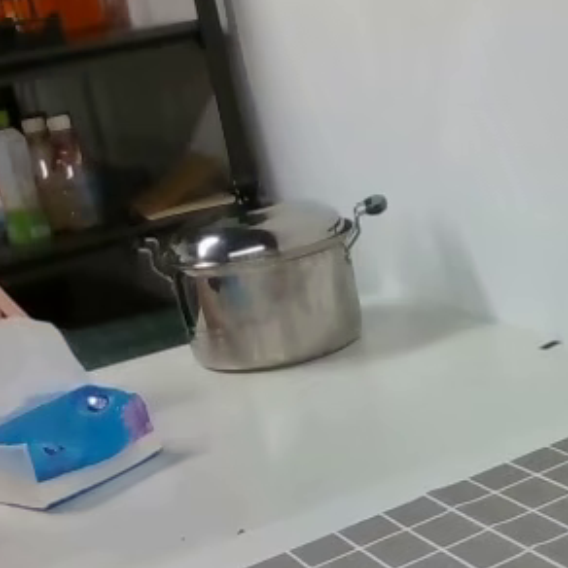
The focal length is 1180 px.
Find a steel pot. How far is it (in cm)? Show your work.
Position in the image: (267, 286)
Edges: (259, 208), (297, 362)
Apparent size = √((297 - 259)² + (362 - 208)²) = 159 px
Actual size ≈ 19.8 cm
Depth = focal length · actual size / apparent size = 1180 · 19.8 / 159 = 146.9 cm
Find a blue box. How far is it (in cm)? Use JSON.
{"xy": [53, 432], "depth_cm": 106.2}
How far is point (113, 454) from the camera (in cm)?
108.3
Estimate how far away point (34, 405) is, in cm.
107.7
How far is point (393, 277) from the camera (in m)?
1.594
